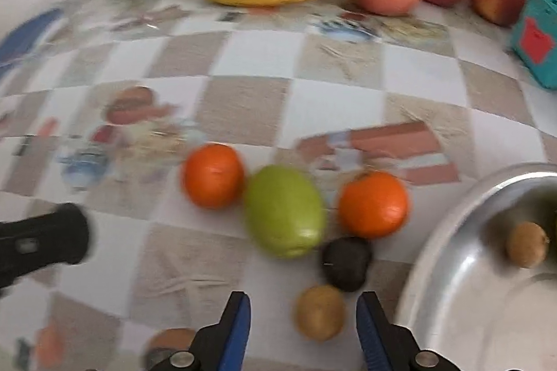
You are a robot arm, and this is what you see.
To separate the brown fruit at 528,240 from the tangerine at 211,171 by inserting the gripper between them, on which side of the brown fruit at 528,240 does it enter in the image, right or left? Left
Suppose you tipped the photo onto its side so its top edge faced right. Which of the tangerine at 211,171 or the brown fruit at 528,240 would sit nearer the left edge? The brown fruit
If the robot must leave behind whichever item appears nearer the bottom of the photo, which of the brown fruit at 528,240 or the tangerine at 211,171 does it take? The tangerine
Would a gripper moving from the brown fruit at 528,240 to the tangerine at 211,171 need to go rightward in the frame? No
